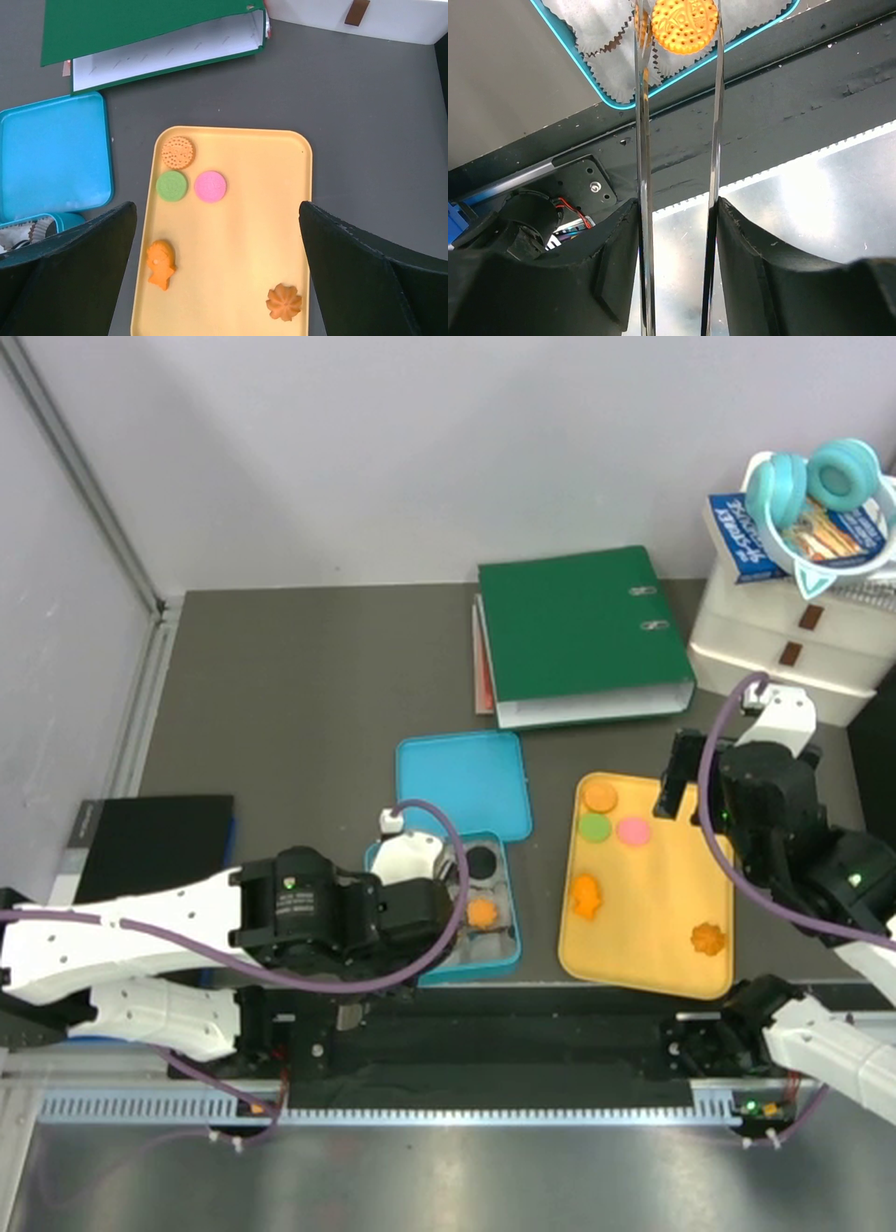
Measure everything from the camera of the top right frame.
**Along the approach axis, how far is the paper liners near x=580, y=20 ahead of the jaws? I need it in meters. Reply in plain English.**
In the gripper's forward direction, the gap from the tips to the paper liners near x=580, y=20 measures 0.166m.

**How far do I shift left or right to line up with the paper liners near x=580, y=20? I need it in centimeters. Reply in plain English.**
The arm's lateral step to align the jaws with the paper liners near x=580, y=20 is 8.5cm left.

